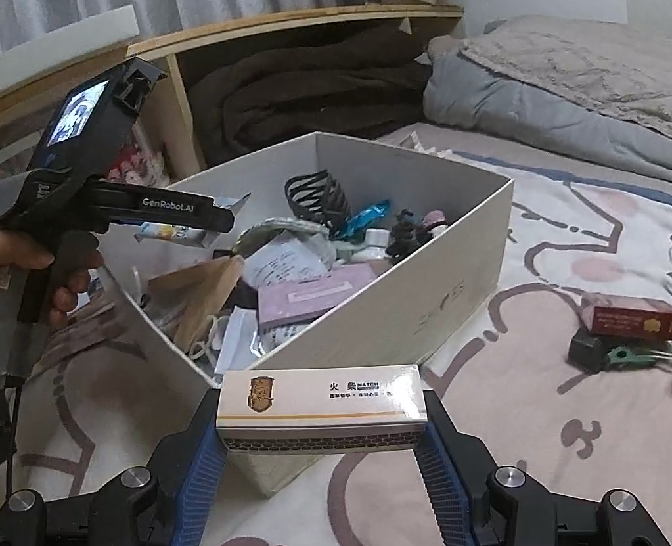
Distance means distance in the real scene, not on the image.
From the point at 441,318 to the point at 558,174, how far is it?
403mm

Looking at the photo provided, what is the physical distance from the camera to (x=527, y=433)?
230 mm

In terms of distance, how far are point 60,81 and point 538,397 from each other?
702mm

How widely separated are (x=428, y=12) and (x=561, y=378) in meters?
1.125

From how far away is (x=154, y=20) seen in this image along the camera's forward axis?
30.80 inches

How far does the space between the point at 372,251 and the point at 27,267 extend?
29.6cm

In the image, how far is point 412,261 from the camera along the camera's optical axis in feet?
0.778

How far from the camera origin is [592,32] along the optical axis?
28.82 inches

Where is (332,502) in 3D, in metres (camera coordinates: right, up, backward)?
(-0.002, -0.135, -0.212)

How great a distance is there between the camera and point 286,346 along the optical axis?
0.182 m

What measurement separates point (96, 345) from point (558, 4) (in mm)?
1380

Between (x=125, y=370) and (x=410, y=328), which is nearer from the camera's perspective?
(x=410, y=328)

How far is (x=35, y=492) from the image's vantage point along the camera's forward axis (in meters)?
0.060

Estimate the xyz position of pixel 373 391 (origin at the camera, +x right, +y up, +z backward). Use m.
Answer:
(0.010, -0.031, -0.102)

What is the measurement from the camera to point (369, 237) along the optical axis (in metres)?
0.396

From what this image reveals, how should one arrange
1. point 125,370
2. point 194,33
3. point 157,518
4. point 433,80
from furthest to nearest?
point 433,80, point 194,33, point 125,370, point 157,518

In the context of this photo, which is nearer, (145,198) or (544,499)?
(544,499)

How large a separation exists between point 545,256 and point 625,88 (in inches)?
22.41

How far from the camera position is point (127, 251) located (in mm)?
361

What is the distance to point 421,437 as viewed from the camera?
100 mm

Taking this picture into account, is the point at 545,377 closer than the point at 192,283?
Yes

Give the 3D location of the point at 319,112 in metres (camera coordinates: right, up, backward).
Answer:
(-0.029, 0.302, -0.720)

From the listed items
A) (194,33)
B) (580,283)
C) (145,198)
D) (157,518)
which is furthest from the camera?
(194,33)
